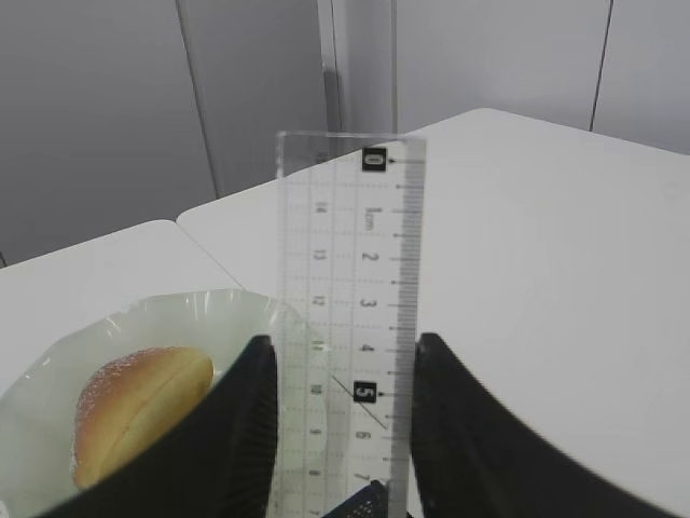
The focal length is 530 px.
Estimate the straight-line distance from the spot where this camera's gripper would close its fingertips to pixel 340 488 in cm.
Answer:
3.2

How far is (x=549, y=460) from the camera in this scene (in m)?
0.072

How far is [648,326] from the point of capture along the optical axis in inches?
17.47

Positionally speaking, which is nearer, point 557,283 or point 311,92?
point 557,283

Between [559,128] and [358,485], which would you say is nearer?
[358,485]

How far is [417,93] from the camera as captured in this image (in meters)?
1.153

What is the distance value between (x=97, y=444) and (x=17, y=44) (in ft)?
2.708

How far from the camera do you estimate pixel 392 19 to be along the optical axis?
1.138m

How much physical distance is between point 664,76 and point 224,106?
2.655 ft

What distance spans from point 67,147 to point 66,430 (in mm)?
762

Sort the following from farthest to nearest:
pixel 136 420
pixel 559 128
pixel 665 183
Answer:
1. pixel 559 128
2. pixel 665 183
3. pixel 136 420

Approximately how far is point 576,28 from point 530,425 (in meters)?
0.718

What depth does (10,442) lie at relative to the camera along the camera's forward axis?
32.9 centimetres

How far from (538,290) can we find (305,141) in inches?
17.08

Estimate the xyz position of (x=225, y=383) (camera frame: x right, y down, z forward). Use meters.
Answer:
(-0.022, 0.026, 0.094)

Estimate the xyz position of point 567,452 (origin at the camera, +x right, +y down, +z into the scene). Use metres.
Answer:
(0.143, 0.139, 0.346)

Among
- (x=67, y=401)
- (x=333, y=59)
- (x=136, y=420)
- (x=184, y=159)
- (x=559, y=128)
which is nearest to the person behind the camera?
(x=136, y=420)

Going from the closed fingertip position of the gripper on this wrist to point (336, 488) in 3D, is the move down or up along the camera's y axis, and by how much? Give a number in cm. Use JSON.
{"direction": "down", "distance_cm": 3.2}

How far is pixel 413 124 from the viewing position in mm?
1199

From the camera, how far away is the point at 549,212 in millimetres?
627

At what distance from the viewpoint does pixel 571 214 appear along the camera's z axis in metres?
0.617

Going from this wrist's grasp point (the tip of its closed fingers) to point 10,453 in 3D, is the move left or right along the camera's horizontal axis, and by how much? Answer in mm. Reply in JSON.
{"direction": "left", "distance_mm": 203}

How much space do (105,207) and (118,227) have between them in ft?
0.164

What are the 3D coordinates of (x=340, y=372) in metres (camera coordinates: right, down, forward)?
(-0.002, 0.030, 0.117)

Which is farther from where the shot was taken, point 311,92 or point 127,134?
point 311,92

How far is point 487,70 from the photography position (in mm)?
1004

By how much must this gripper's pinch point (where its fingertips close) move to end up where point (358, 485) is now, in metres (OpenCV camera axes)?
(0.004, 0.031, 0.000)
